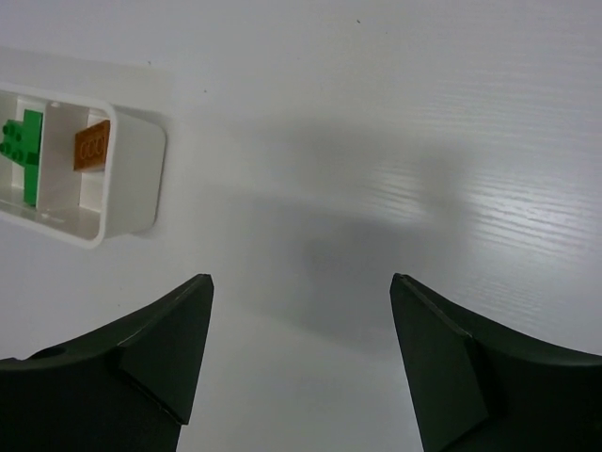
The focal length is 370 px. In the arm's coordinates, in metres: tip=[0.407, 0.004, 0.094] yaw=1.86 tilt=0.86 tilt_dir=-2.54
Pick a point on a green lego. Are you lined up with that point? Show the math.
Green lego: pixel (20, 146)
Where the gripper would land, going straight down: (354, 255)
Offset right in the image ≈ -0.276 m
Offset up in the image ≈ 0.085 m
Image right, in the arm's axes = (cos(yaw), sin(yaw)) = (cos(1.86), sin(1.86)) = (-0.285, 0.958)
Image up, in the arm's axes = (-sin(yaw), cos(yaw)) = (-0.958, -0.285)
Move = offset right × image right + offset up × image up = -0.276 × (-0.285, 0.958) + 0.085 × (-0.958, -0.285) = (-0.003, -0.289) m
Target = tip + move = (0.407, 0.004) + (-0.003, -0.289) = (0.404, -0.285) m
Length of the move = √((-0.003)² + (-0.289)²) = 0.289 m
Lined up (within 0.02 m)? 0.289 ≥ 0.02, so no
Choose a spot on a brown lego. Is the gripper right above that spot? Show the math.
Brown lego: pixel (90, 140)
Where the gripper would land, going straight down: (354, 255)
Offset right in the image ≈ -0.198 m
Offset up in the image ≈ 0.084 m
Image right, in the arm's axes = (cos(yaw), sin(yaw)) = (cos(1.86), sin(1.86)) = (-0.285, 0.958)
Image up, in the arm's axes = (-sin(yaw), cos(yaw)) = (-0.958, -0.285)
Move = offset right × image right + offset up × image up = -0.198 × (-0.285, 0.958) + 0.084 × (-0.958, -0.285) = (-0.024, -0.214) m
Target = tip + move = (0.407, 0.004) + (-0.024, -0.214) = (0.383, -0.210) m
Length of the move = √((-0.024)² + (-0.214)²) = 0.215 m
Lined up (within 0.02 m)? 0.215 ≥ 0.02, so no
